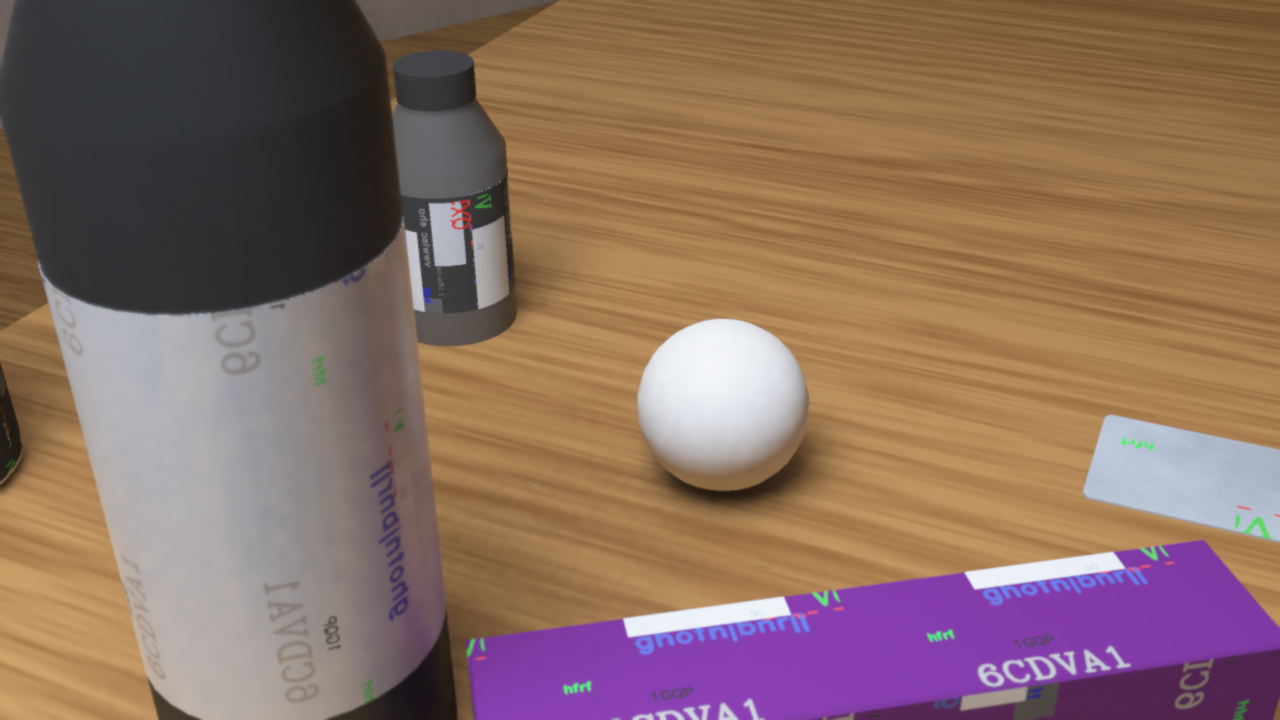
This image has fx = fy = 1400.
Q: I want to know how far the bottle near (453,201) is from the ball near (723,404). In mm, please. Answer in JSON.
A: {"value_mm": 150}
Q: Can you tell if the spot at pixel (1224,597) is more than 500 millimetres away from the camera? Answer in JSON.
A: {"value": false}
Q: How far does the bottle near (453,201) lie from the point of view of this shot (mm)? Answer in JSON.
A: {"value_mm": 524}
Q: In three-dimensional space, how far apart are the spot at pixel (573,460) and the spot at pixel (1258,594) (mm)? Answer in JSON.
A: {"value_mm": 222}
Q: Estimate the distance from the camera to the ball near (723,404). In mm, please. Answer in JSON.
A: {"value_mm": 435}
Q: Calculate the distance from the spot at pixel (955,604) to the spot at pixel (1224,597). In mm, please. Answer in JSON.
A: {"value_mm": 70}
